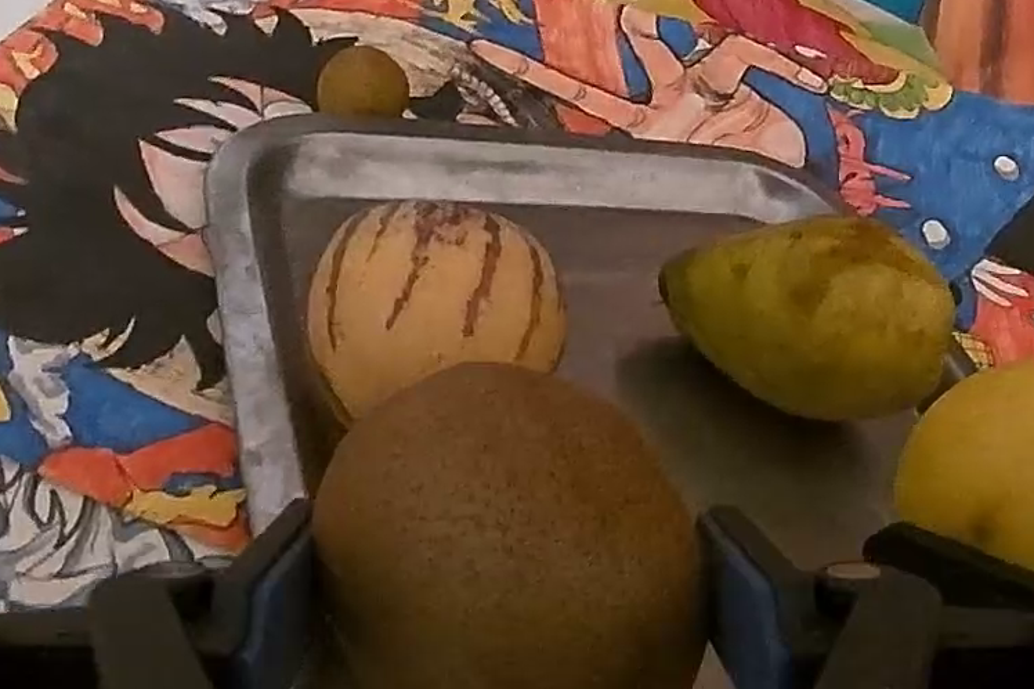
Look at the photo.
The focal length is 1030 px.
pixel of the round brown fruit	(505, 569)
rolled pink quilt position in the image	not in this picture
pixel of the yellow fruit	(1019, 468)
pixel of the striped pale melon	(436, 306)
